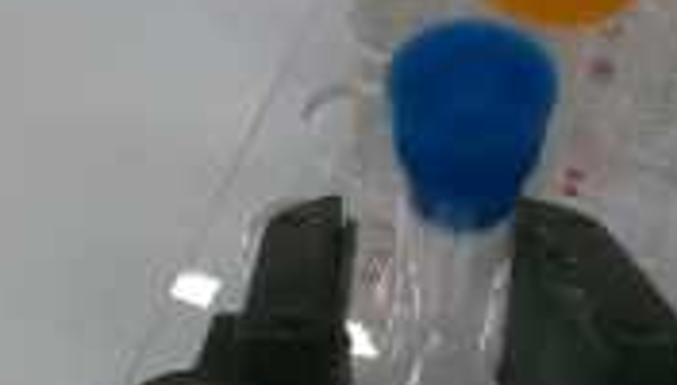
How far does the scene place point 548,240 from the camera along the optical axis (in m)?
0.091

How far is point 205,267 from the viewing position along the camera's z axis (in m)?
0.200

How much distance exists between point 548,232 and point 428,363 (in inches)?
0.87

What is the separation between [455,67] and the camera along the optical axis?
0.069m

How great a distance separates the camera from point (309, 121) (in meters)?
0.223

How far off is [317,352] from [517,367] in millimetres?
31

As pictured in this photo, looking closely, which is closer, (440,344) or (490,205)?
(490,205)

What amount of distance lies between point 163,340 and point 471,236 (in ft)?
0.402

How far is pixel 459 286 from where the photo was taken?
0.092 m

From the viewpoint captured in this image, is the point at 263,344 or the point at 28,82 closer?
the point at 263,344

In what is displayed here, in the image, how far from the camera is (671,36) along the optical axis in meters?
0.146

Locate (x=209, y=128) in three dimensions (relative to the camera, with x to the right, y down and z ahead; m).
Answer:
(-0.034, -0.017, 0.223)

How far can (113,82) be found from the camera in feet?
0.764

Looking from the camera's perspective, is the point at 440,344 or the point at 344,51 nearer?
the point at 440,344

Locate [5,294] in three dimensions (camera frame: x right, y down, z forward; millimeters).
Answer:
(-79, 24, 198)

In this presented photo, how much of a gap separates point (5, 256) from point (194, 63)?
0.073 m

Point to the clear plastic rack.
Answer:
(194,290)

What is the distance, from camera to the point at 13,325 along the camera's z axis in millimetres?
194

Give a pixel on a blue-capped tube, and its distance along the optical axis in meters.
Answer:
(475, 121), 0.068 meters
